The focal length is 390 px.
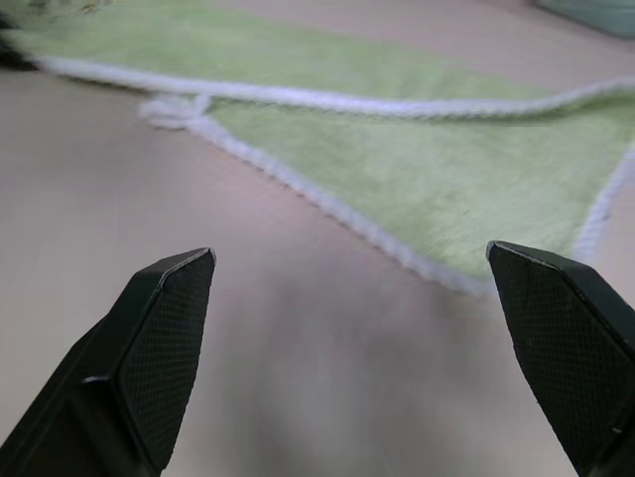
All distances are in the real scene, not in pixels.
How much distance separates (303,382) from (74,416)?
9.0 cm

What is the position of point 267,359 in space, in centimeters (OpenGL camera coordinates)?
(-1.6, -4.3, -13.8)

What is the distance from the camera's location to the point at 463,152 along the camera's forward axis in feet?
0.750

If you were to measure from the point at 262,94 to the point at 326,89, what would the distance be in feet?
0.147

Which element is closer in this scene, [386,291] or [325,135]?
[386,291]

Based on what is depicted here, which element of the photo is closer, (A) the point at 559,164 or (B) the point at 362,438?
(B) the point at 362,438

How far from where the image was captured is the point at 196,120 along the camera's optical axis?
22.5 cm

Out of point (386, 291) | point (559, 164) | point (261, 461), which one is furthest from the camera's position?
point (559, 164)

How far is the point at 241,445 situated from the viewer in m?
0.119

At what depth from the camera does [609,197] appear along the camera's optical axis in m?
0.212

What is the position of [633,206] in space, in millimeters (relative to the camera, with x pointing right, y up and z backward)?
(173, 17, -208)

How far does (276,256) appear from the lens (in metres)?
0.170

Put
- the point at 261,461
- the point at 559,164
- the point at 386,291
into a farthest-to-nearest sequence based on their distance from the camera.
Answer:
the point at 559,164 > the point at 386,291 > the point at 261,461

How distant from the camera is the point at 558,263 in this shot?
0.253ft

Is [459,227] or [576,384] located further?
[459,227]

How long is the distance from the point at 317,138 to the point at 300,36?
5.60 inches

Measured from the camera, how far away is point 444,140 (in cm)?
23.5

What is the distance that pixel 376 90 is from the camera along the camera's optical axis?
10.52 inches

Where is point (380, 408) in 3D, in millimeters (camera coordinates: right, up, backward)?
(23, -57, -130)

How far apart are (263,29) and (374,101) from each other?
0.135 meters

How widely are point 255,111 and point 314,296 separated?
13.3 centimetres

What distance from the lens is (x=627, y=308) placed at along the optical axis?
0.064 metres

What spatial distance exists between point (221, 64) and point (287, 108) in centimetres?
7.1
